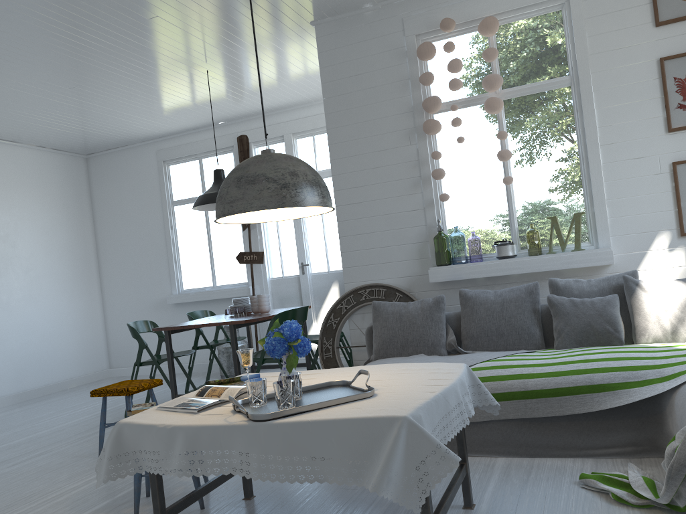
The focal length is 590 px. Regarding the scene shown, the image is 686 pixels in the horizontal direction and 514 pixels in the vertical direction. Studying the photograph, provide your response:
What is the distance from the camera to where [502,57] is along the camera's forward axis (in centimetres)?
512

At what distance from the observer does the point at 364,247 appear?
558 cm

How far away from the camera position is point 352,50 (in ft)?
18.2

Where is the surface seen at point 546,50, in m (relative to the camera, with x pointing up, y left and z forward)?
(1.83, -1.71, 4.99)

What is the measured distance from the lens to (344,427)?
228 cm

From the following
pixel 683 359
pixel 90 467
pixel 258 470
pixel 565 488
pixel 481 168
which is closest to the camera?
pixel 258 470

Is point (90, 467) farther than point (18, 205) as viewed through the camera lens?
No

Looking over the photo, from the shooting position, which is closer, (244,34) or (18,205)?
(244,34)

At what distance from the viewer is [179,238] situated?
9.25 metres

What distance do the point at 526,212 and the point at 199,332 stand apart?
4.15 meters

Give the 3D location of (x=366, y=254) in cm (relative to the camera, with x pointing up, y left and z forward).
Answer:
(12, -22, 557)

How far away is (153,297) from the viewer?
30.8ft

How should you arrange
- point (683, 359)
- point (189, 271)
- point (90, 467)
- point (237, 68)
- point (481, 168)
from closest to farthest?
point (683, 359) → point (90, 467) → point (481, 168) → point (237, 68) → point (189, 271)

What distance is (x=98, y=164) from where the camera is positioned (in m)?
9.72

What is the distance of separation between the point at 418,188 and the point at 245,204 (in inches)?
116

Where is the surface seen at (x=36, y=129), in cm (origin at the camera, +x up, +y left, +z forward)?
(188, 416, 806)

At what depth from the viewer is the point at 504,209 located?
203 inches

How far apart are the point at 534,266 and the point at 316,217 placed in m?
4.08

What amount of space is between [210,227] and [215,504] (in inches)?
238

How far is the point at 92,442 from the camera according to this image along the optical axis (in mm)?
5384

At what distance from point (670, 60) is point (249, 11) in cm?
350

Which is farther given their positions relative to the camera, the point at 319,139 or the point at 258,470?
the point at 319,139

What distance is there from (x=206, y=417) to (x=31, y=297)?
7.12 meters
